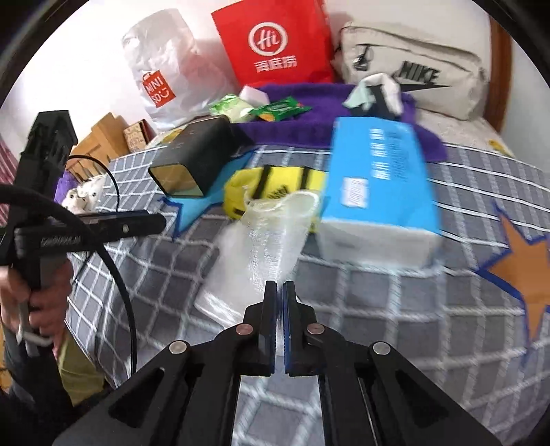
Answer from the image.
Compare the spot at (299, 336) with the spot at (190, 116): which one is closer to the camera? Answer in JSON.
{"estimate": "spot at (299, 336)"}
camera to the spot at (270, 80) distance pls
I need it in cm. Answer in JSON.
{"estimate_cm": 39.3}
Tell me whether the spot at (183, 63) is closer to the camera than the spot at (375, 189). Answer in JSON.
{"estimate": false}
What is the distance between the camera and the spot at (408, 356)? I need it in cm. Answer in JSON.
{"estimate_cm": 10.9}
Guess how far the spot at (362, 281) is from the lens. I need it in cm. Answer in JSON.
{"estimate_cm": 15.5}
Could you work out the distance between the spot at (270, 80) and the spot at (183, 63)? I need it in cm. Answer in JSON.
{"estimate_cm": 20.8}
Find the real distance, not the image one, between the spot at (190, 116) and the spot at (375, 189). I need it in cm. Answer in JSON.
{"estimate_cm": 50.1}
